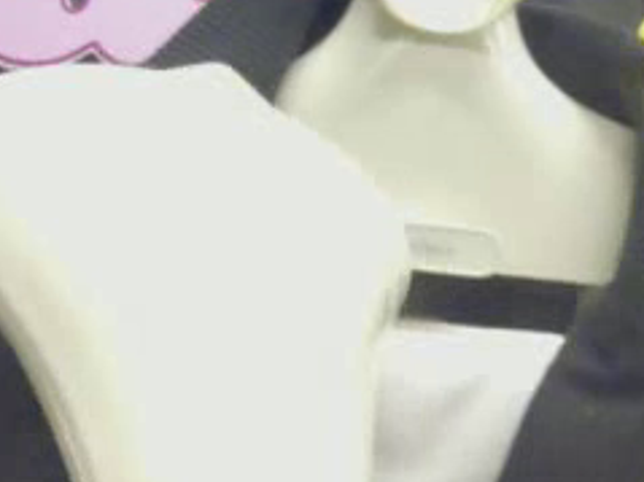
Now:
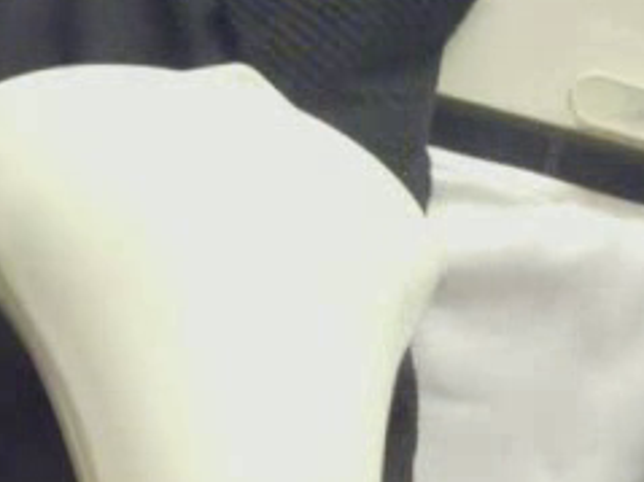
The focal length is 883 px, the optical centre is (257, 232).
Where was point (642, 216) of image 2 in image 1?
[425, 330]
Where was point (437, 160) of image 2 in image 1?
hidden
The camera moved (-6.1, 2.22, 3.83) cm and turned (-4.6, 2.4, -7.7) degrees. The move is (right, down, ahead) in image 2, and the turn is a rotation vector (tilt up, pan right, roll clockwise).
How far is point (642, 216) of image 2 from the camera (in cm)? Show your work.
In image 1: (425, 330)
Lens distortion: too large to triangulate
Depth ~ 19.7 cm
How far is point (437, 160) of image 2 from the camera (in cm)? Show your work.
In image 1: hidden, so can't triangulate
Depth ~ 20.0 cm
